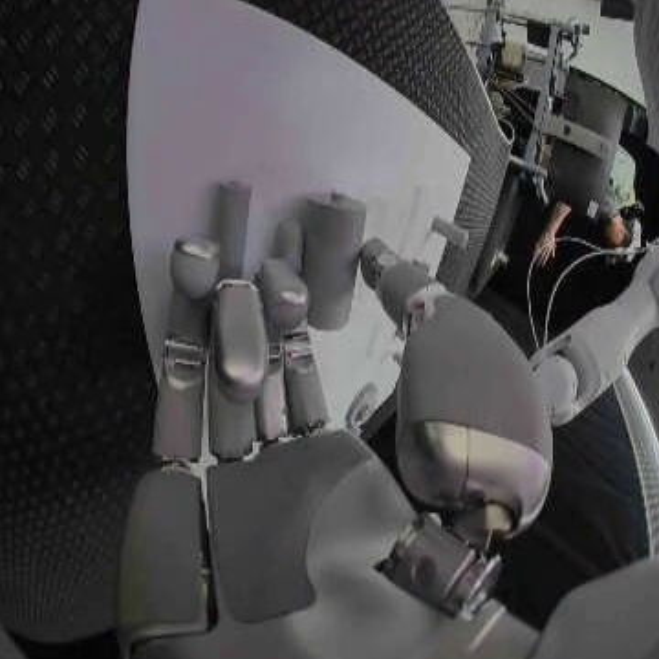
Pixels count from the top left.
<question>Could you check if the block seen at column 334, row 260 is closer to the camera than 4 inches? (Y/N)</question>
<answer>N.</answer>
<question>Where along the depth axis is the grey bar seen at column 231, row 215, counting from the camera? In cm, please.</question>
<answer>9.1</answer>
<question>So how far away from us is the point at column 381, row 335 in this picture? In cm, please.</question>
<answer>30.5</answer>
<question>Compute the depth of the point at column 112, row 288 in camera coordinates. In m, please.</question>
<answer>0.082</answer>
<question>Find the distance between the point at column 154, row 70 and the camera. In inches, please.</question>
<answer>2.1</answer>
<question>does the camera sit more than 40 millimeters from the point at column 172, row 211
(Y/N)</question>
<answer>Y.</answer>
